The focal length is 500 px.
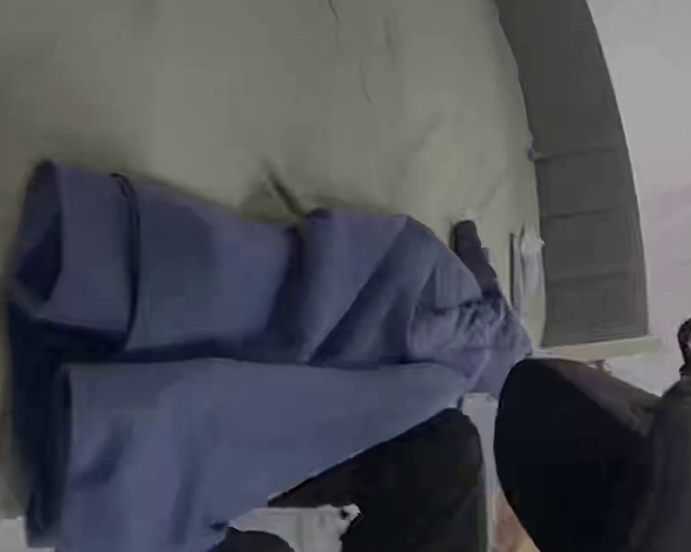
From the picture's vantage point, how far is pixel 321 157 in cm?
28.3

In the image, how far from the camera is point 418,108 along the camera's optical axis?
0.48 meters

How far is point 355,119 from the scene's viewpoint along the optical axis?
13.06 inches

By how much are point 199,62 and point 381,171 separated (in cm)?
19.8

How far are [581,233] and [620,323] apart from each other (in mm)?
248

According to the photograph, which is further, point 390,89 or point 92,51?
point 390,89

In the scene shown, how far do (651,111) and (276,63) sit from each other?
2396mm

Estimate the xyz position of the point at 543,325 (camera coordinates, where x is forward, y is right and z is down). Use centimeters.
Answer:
(120.2, 49.0, 14.2)

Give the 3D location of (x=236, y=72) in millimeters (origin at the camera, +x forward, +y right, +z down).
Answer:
(214, -50, -95)

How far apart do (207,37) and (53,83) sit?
88 millimetres

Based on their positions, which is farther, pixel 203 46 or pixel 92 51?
pixel 203 46

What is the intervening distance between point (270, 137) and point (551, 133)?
120.8 cm

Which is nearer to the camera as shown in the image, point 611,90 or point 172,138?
point 172,138

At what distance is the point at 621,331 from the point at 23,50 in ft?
4.33

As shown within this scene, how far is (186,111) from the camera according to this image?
0.18m

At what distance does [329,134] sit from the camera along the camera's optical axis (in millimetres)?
294

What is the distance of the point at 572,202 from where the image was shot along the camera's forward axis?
1212 millimetres

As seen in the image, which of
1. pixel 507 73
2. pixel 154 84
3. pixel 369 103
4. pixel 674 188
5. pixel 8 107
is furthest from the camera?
pixel 674 188

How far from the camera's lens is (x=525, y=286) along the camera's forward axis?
1073 mm

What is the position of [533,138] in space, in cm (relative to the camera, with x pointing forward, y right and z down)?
(126.3, 52.0, -33.9)

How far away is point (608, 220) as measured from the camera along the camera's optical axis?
46.18 inches

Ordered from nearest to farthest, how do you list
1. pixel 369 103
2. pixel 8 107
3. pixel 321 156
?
pixel 8 107, pixel 321 156, pixel 369 103

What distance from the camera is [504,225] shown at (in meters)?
0.90
